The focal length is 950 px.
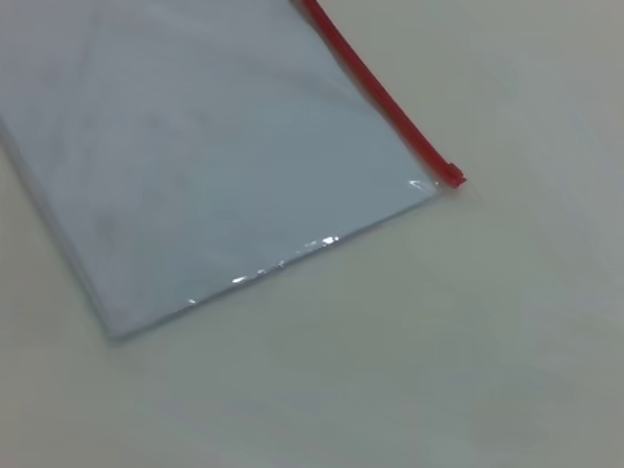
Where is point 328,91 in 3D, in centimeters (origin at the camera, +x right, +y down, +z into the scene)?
(1.1, -9.4, 63.1)

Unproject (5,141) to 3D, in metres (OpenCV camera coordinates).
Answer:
(-0.186, -0.056, 0.584)

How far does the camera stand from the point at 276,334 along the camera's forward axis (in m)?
0.527

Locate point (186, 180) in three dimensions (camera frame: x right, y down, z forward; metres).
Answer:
(-0.076, -0.033, 0.580)

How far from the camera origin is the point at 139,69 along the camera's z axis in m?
0.626

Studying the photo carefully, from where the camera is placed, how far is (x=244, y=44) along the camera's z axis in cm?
64.7

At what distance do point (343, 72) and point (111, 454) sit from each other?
30.1 cm

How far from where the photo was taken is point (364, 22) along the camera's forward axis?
0.670 meters

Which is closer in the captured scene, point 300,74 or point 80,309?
point 80,309

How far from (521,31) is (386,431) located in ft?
1.064

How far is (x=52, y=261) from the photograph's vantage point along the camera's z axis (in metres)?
0.540

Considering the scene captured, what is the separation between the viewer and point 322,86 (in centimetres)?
63.3

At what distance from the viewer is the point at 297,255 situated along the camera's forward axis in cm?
55.7

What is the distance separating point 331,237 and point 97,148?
0.507 ft

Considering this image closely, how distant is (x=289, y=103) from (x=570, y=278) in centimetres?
20.9

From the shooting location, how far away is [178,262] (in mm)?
546

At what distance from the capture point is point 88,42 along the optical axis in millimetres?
635

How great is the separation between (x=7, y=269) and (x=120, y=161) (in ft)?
0.319

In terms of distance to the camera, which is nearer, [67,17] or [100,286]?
[100,286]

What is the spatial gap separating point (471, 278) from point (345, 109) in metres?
0.144
